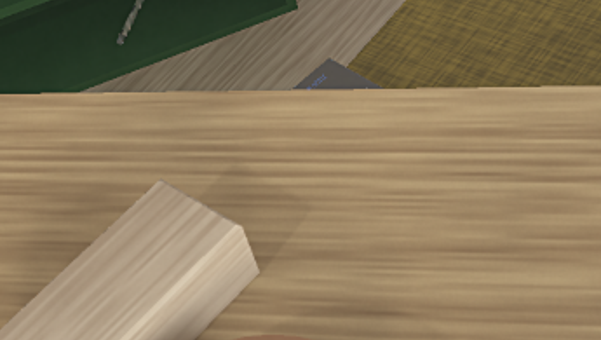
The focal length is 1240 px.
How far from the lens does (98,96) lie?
50.0 cm

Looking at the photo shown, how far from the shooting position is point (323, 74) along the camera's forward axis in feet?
2.802

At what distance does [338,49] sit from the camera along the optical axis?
209.3cm

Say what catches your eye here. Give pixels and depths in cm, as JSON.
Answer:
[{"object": "block", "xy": [124, 309], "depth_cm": 38.9}]

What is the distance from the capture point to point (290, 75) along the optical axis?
2.075 metres

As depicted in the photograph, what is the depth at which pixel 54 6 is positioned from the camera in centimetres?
230.3

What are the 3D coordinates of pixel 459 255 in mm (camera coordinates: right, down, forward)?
(53, 28, 411)

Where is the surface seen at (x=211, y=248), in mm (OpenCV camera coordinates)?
(-29, 25, 398)

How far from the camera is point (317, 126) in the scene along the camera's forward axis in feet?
1.522

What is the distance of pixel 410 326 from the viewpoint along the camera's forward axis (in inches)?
15.60

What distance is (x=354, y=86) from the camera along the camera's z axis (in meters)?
0.840
